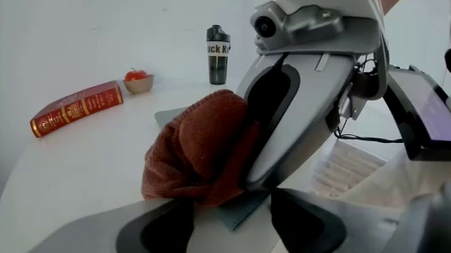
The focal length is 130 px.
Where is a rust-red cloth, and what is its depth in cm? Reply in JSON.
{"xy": [198, 155], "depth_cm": 8.5}
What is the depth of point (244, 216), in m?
0.098
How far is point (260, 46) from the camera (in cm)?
12.2
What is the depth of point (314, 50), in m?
0.080
